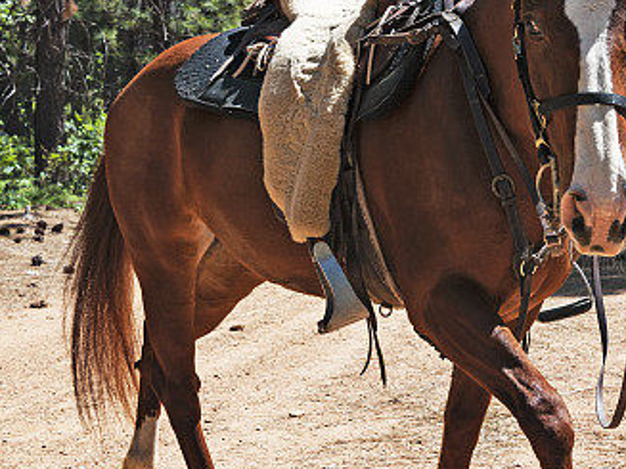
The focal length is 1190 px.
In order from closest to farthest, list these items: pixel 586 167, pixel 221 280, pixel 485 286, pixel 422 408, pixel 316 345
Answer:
pixel 586 167, pixel 485 286, pixel 221 280, pixel 422 408, pixel 316 345

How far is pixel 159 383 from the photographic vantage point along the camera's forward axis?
5.19 meters

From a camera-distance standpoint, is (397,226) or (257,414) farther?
(257,414)

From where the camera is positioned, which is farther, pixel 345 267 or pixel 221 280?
pixel 221 280

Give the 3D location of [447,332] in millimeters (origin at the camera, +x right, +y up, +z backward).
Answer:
(400, -290, -3533)

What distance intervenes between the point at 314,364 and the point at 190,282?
11.0ft

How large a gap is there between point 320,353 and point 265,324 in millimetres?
1593

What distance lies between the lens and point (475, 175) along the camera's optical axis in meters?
3.56

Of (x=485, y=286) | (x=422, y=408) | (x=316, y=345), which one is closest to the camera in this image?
(x=485, y=286)

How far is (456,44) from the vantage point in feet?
12.0

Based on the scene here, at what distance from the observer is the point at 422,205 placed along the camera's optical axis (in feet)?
12.1

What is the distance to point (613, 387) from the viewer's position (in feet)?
23.3

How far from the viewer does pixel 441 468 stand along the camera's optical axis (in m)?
4.09

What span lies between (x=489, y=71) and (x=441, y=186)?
382 mm

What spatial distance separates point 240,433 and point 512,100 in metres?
3.67

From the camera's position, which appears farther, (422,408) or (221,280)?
(422,408)

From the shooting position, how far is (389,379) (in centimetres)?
753

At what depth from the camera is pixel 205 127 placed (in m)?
4.81

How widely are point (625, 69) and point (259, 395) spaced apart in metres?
4.86

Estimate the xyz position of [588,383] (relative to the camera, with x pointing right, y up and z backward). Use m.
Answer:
(1.68, -0.91, -7.15)

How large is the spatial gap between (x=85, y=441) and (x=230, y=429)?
0.82 meters

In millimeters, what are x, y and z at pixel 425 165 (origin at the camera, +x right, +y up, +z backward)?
(354, 216, -3700)

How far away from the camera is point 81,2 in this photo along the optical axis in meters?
23.0
